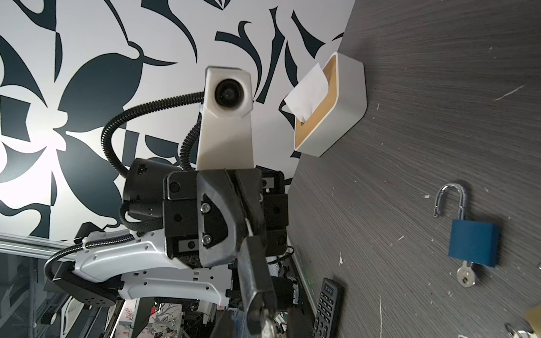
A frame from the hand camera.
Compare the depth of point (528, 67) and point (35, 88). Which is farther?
Point (35, 88).

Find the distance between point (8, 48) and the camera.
21.6 inches.

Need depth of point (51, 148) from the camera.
24.8 inches.

